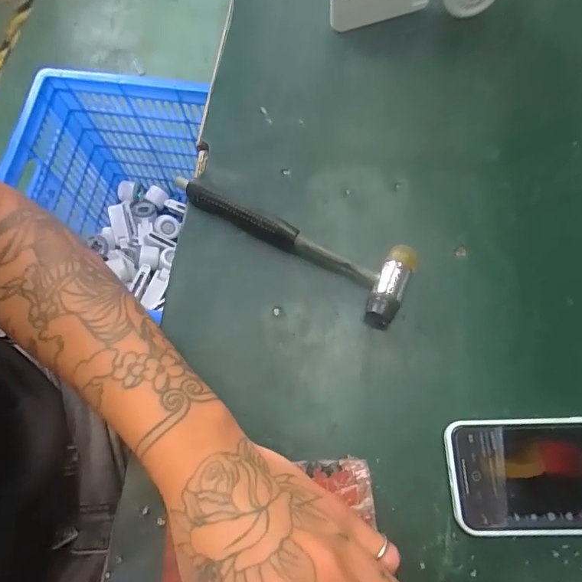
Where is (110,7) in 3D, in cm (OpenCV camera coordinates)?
(-57.2, -90.0, 136.0)

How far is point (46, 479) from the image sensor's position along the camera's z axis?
0.395m

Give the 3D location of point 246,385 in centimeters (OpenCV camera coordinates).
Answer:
(-3.4, 7.3, 33.7)

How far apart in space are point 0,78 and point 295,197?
4.787 feet

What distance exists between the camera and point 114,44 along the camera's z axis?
1.436 metres

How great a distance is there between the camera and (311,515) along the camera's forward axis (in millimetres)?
229

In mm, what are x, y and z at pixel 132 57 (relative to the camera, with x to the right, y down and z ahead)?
(-495, -729, 1343)

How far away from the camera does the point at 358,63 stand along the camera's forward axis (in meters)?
0.425

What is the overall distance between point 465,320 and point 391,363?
0.073 meters

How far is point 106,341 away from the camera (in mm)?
267

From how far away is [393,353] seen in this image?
13.60 inches

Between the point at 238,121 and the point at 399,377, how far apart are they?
272mm

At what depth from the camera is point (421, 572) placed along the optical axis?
11.69 inches

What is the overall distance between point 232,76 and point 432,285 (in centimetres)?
27.5

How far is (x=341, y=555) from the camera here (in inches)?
8.56

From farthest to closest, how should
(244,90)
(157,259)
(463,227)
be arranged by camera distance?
(157,259), (244,90), (463,227)

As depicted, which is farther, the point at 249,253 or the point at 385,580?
the point at 249,253

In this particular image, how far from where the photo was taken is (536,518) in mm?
296

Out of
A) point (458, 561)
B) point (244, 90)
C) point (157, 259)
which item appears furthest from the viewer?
point (157, 259)

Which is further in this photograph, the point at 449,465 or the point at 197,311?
the point at 197,311

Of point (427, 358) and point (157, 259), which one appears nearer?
point (427, 358)

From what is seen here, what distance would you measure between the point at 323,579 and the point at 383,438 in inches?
5.20

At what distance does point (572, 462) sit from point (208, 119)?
0.408 meters
